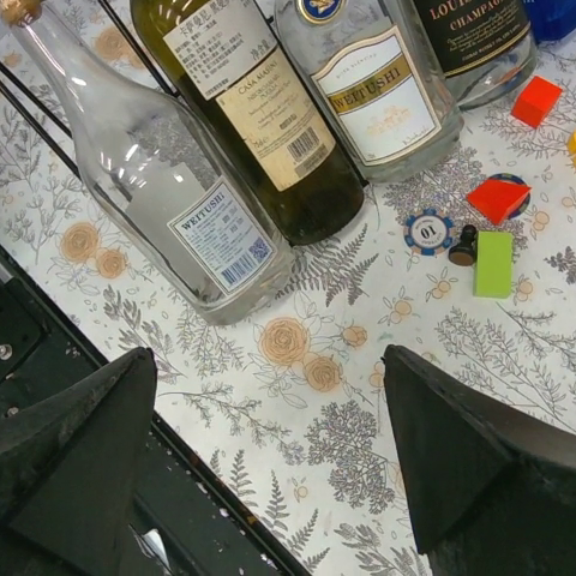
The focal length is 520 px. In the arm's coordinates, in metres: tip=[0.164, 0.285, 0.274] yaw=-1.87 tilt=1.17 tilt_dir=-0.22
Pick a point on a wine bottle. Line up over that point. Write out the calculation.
Wine bottle: at (208, 39)
Where the gripper would land: (338, 413)
Gap right in the picture ~ -0.059 m
Gap up in the picture ~ 0.217 m
Picture right, in the arm's axes = (cos(yaw), sin(yaw)) = (cos(-1.87), sin(-1.87)) = (-0.295, -0.956)
Picture up, in the arm's axes = (-sin(yaw), cos(yaw)) = (0.956, -0.295)
Move = gap right * picture right + gap up * picture up = -0.059 * (-0.295, -0.956) + 0.217 * (0.956, -0.295) = (0.225, -0.008) m
Target = tip + move = (0.164, 0.285) + (0.225, -0.008) = (0.389, 0.277) m
Distance to move = sqrt(0.225**2 + (-0.008)**2) = 0.225 m
Lined up already (within 0.02 m)? 0.225 >= 0.02, so no
